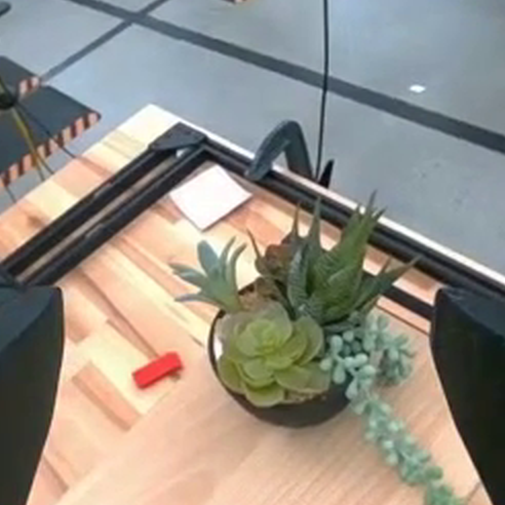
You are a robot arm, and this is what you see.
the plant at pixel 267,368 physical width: 6.1 centimetres.
